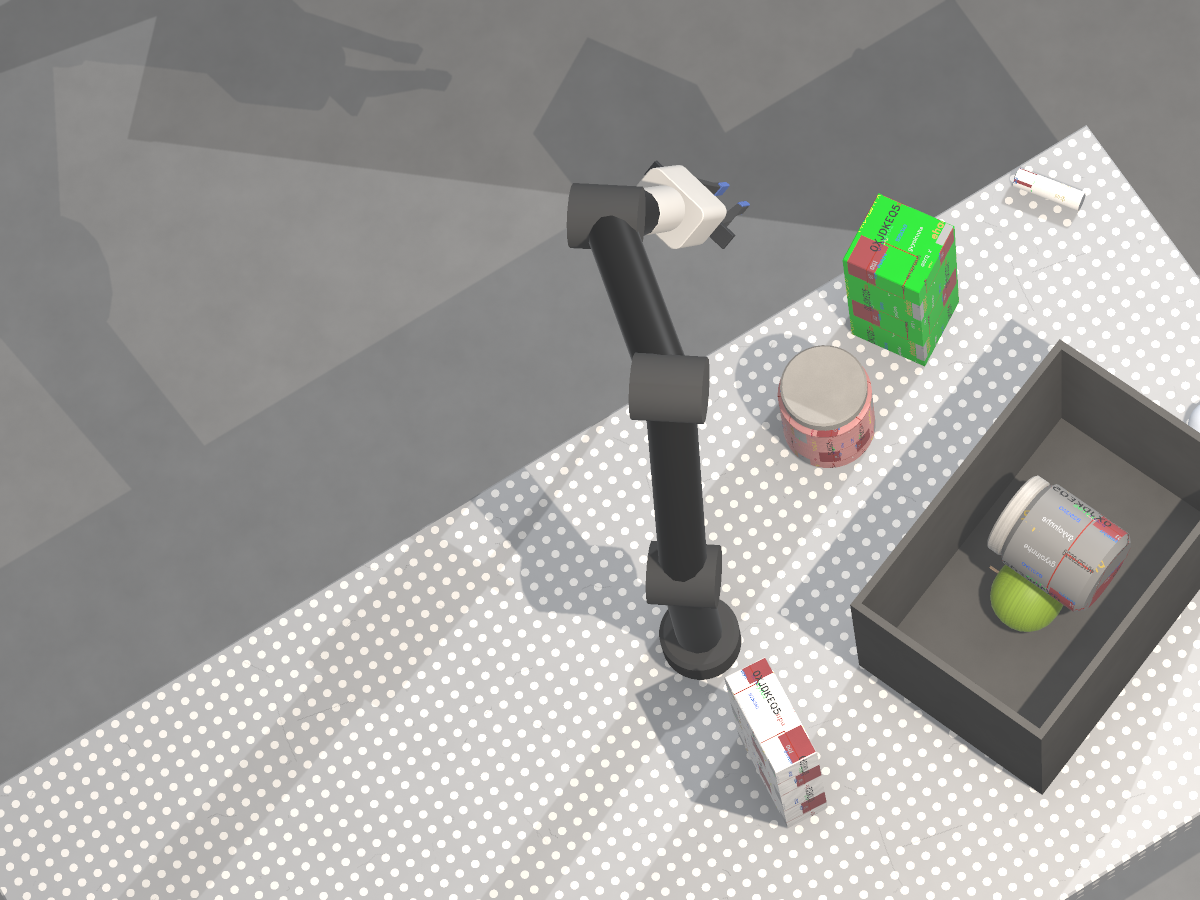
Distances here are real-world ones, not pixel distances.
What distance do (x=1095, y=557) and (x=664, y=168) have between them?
1.639 feet

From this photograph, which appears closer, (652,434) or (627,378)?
(652,434)

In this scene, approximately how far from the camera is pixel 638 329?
3414 mm

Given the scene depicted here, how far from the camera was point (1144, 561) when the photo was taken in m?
3.744

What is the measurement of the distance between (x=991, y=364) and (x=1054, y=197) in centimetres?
16.9

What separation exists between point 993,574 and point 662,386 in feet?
1.688

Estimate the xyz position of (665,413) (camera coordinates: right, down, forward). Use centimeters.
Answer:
(5.2, -2.9, 337.7)

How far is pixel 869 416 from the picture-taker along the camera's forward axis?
3751 mm

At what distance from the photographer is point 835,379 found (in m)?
3.724

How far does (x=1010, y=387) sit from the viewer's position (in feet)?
12.523

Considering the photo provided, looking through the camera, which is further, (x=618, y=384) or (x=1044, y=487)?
(x=618, y=384)

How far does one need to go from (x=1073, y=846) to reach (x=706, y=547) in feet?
1.390

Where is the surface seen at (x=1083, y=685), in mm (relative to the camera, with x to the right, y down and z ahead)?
(405, 197, 3538)

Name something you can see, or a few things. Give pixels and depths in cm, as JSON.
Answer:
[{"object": "jar", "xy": [1059, 543], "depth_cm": 361.0}]

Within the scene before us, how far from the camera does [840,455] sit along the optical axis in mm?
3775

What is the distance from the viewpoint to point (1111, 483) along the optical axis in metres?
3.772

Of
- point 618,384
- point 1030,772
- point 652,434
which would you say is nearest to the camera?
point 652,434

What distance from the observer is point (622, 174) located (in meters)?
4.722
